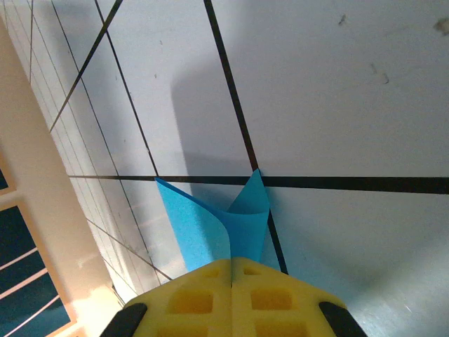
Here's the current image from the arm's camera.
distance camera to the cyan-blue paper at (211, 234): 4 inches
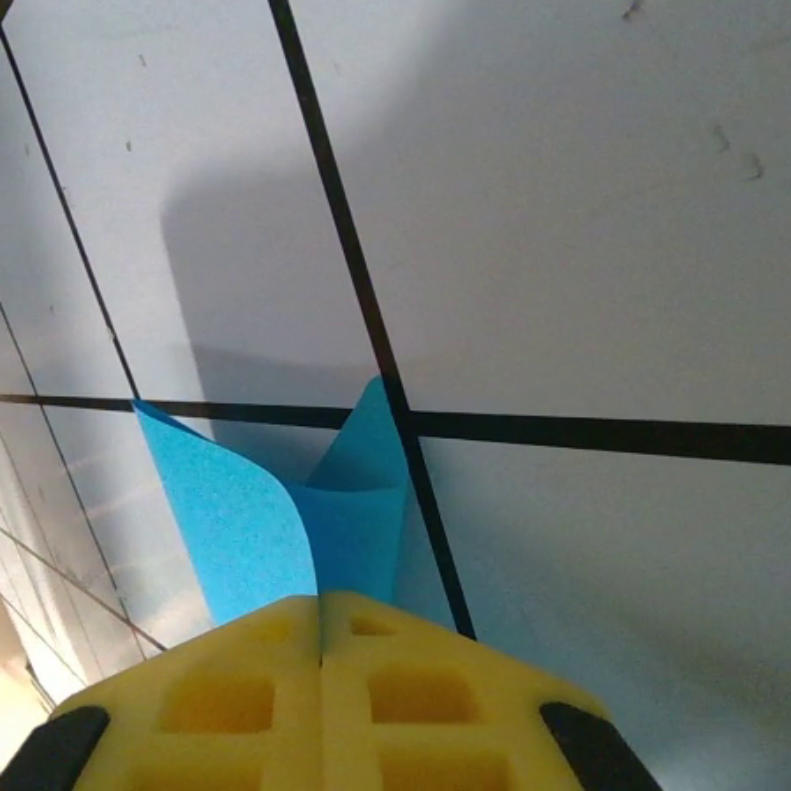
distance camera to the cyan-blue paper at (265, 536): 5 inches
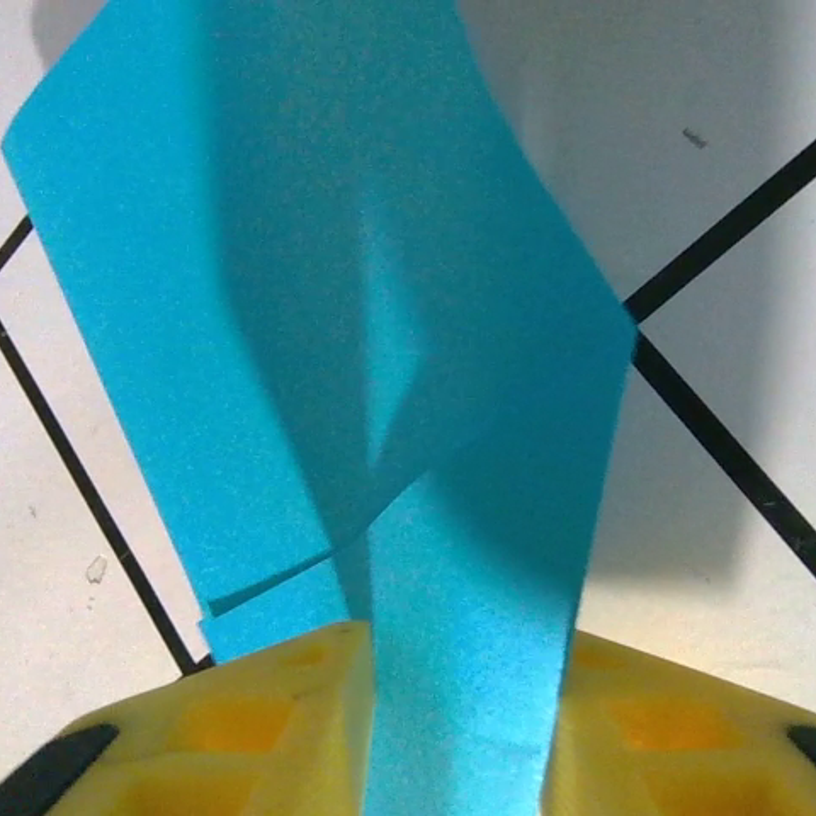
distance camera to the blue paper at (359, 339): 4 inches
